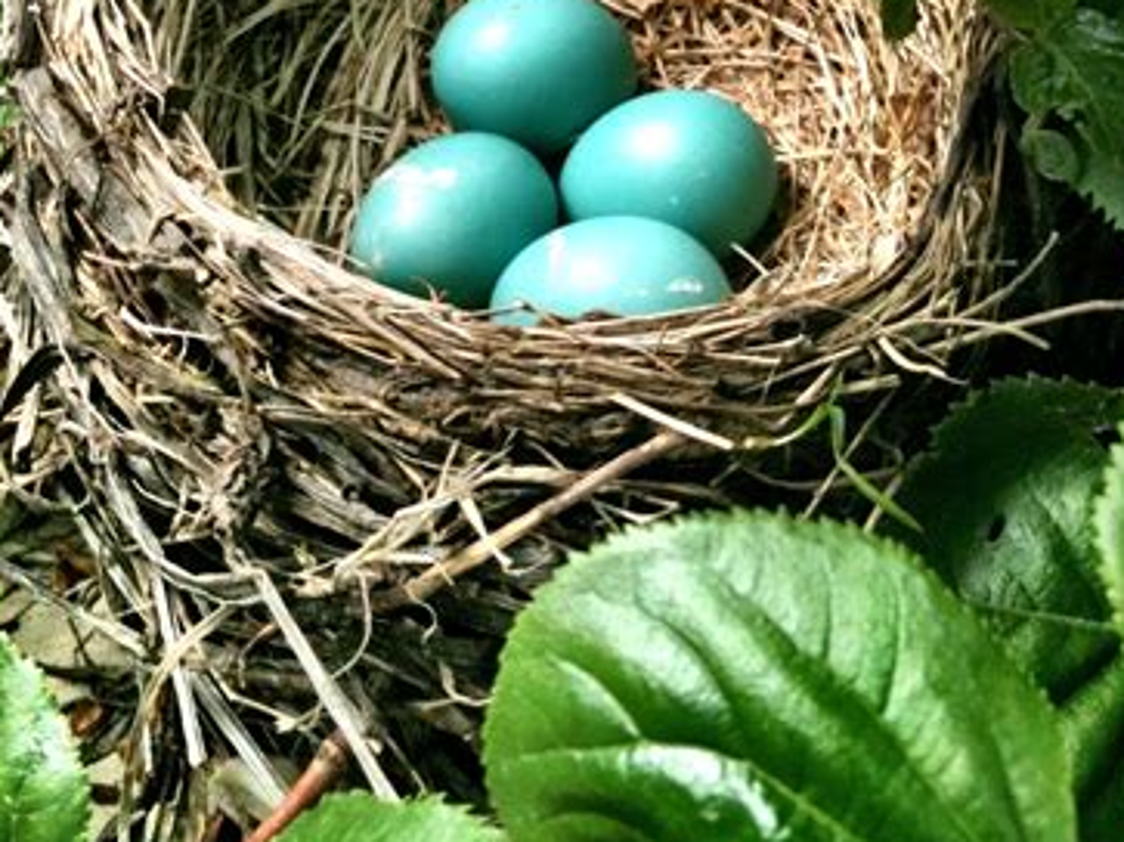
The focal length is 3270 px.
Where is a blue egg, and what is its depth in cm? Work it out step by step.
Location: (608, 273)
Edges: (493, 289), (716, 264)
Apparent span = sqrt((716 - 493)**2 + (289 - 264)**2) = 224 px
True span ~ 2.8 cm
Depth = focal length * true span / apparent span = 3270 * 2.8 / 224 = 40.9 cm
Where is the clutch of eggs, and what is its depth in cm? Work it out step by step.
Location: (608, 174)
Edges: (394, 162), (775, 187)
Apparent span = sqrt((775 - 394)**2 + (187 - 162)**2) = 382 px
True span ~ 5.0 cm
Depth = focal length * true span / apparent span = 3270 * 5.0 / 382 = 42.8 cm
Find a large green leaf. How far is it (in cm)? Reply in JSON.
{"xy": [778, 756], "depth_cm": 28.4}
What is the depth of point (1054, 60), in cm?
34.6
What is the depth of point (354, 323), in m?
0.363
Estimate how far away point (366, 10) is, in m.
0.466
